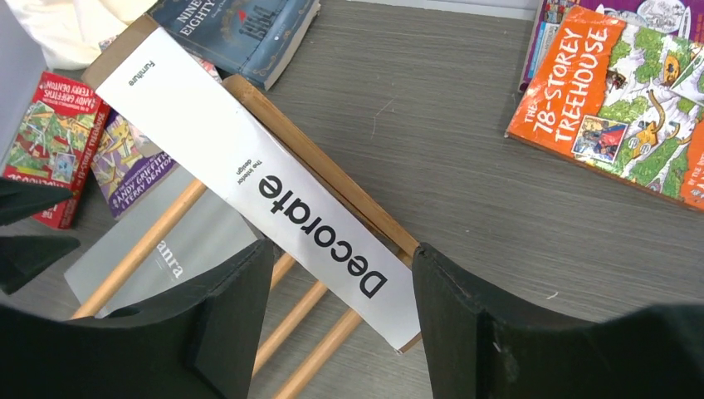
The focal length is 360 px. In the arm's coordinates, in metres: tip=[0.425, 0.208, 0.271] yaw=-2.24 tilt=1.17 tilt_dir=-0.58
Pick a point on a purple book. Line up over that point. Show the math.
Purple book: at (673, 17)
Where the gripper would land: (358, 261)
Gap right in the picture ≈ 0.290 m
Gap up in the picture ≈ 0.252 m
Picture right, in the arm's axes = (cos(yaw), sin(yaw)) = (cos(-2.24), sin(-2.24)) = (-0.620, -0.784)
Picture up, in the arm's axes = (-sin(yaw), cos(yaw)) = (0.784, -0.620)
Move = gap right · picture right + gap up · picture up = 0.290 · (-0.620, -0.784) + 0.252 · (0.784, -0.620) = (0.018, -0.384) m
Target = tip + move = (0.425, 0.208) + (0.018, -0.384) = (0.443, -0.176) m
Distance to move = √(0.018² + (-0.384)²) = 0.384 m
Lined up before moving (within 0.02 m)? 0.384 ≥ 0.02, so no
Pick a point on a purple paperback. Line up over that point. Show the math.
Purple paperback: at (128, 172)
Where the gripper would land: (358, 261)
Gap right in the picture ≈ -0.339 m
Gap up in the picture ≈ 0.148 m
Picture right, in the arm's axes = (cos(yaw), sin(yaw)) = (cos(-2.24), sin(-2.24)) = (-0.620, -0.784)
Picture up, in the arm's axes = (-sin(yaw), cos(yaw)) = (0.784, -0.620)
Move = gap right · picture right + gap up · picture up = -0.339 · (-0.620, -0.784) + 0.148 · (0.784, -0.620) = (0.326, 0.174) m
Target = tip + move = (0.425, 0.208) + (0.326, 0.174) = (0.751, 0.382) m
Distance to move = √(0.326² + 0.174²) = 0.370 m
Lined up before moving (within 0.02 m)? 0.370 ≥ 0.02, so no
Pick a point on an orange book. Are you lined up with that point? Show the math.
Orange book: at (609, 111)
Where the gripper would land: (358, 261)
Gap right in the picture ≈ 0.217 m
Gap up in the picture ≈ 0.156 m
Picture right, in the arm's axes = (cos(yaw), sin(yaw)) = (cos(-2.24), sin(-2.24)) = (-0.620, -0.784)
Picture up, in the arm's axes = (-sin(yaw), cos(yaw)) = (0.784, -0.620)
Move = gap right · picture right + gap up · picture up = 0.217 · (-0.620, -0.784) + 0.156 · (0.784, -0.620) = (-0.012, -0.267) m
Target = tip + move = (0.425, 0.208) + (-0.012, -0.267) = (0.413, -0.059) m
Distance to move = √((-0.012)² + (-0.267)²) = 0.267 m
Lined up (within 0.02 m)? 0.267 ≥ 0.02, so no
